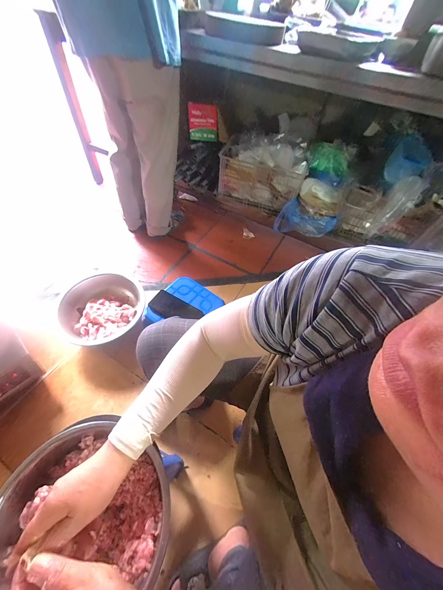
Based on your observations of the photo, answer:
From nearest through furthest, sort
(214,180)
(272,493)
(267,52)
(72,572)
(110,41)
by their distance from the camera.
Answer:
(72,572) < (272,493) < (110,41) < (267,52) < (214,180)

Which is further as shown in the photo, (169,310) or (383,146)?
(383,146)

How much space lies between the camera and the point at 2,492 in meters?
0.349

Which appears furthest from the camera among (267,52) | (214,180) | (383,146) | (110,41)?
(214,180)

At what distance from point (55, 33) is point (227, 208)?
1.104 metres

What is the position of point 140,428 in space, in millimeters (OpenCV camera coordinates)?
(-112, 183, 308)

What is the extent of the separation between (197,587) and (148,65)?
139.4cm

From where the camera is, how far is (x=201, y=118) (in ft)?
3.741

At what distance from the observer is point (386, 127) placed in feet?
4.904

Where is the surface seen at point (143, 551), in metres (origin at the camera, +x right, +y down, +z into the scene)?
(-0.128, 0.421, 0.369)

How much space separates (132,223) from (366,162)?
1.220 m

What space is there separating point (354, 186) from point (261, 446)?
3.733ft

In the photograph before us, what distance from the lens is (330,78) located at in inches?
30.18

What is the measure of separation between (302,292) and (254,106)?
1345 millimetres

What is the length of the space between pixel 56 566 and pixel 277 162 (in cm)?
135.1

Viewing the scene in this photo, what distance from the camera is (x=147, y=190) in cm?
102.4

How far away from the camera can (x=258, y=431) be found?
42.3 centimetres

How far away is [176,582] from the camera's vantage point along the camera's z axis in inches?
21.65

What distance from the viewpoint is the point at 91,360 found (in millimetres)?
843

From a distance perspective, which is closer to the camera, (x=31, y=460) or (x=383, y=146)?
(x=31, y=460)

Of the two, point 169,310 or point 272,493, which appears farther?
point 169,310

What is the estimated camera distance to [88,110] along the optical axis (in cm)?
125.8

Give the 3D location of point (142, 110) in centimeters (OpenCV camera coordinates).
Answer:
(-27.6, -64.7, 78.6)
